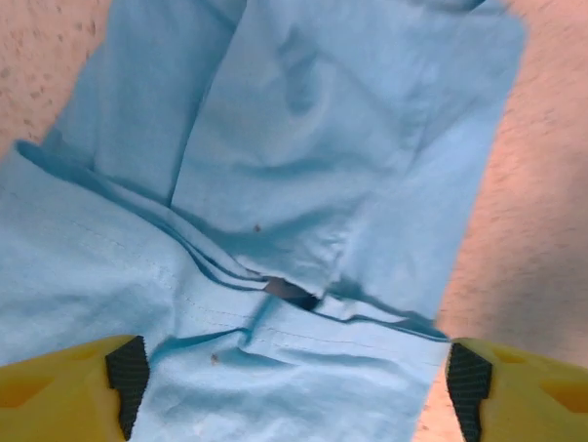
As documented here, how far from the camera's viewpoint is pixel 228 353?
18.8 cm

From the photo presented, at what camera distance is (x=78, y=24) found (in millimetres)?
171

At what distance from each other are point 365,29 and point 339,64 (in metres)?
0.028

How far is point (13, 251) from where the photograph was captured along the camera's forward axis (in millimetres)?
160

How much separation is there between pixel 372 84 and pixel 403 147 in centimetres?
4.1

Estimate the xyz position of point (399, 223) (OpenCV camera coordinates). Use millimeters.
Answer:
(62, 2, 224)

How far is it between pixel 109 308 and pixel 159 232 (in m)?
0.041

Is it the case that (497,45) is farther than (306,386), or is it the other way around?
(497,45)

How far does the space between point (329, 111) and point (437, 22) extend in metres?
0.095

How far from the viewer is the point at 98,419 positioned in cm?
7.3

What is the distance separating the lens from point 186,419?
181 millimetres

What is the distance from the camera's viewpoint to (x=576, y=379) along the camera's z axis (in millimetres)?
69

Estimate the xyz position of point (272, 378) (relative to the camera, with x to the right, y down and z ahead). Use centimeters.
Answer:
(-1.1, 8.1, 19.5)

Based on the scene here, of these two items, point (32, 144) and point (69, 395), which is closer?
point (69, 395)

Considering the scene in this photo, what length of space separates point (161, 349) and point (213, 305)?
3.1 cm

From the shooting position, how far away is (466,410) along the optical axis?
85 mm

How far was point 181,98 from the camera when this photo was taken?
185 mm

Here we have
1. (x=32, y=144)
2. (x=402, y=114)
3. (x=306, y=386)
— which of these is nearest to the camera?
(x=32, y=144)

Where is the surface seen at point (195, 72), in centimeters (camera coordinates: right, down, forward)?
(-4.9, -7.4, 18.7)

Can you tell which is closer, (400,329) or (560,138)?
(400,329)

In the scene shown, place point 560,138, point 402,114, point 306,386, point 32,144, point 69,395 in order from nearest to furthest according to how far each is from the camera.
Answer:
point 69,395
point 32,144
point 306,386
point 402,114
point 560,138

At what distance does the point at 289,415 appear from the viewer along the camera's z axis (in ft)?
0.649

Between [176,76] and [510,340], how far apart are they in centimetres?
25.8
